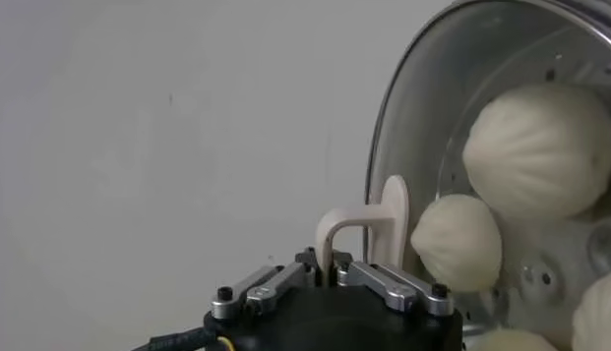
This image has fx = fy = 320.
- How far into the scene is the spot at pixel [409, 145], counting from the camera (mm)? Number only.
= 288
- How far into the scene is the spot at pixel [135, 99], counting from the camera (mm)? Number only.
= 434
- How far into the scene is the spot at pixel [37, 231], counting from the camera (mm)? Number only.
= 453
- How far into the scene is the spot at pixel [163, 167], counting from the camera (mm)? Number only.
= 445
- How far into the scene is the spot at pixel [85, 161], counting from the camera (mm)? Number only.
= 443
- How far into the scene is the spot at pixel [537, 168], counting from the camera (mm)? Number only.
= 154
